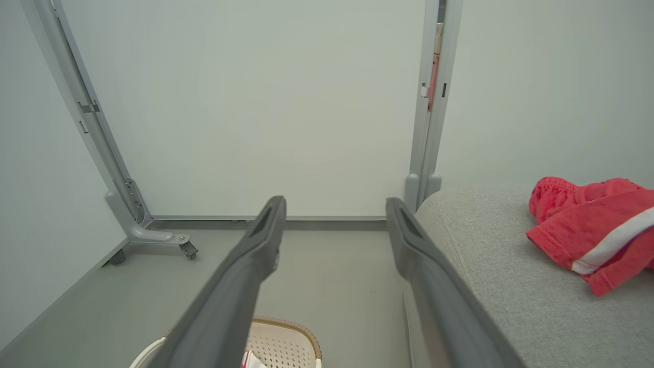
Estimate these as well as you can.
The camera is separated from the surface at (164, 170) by 83.8cm.
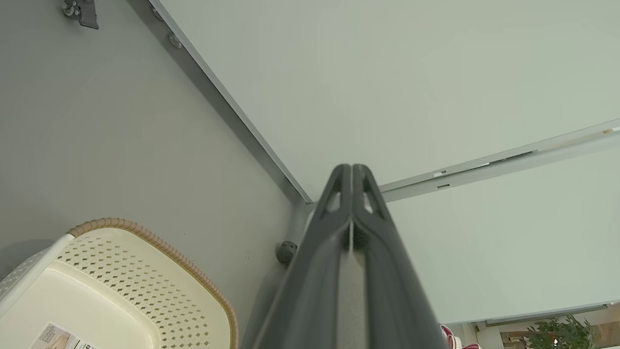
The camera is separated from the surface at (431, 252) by 109.5cm.
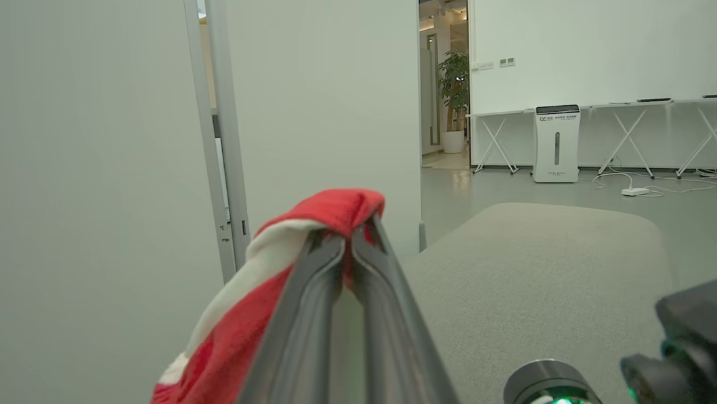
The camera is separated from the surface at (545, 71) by 332.6cm.
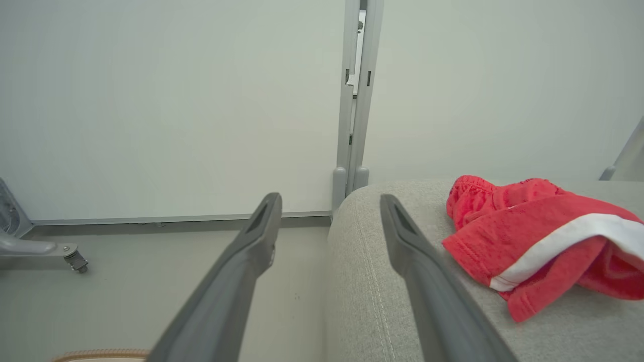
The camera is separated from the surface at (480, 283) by 24.3cm.
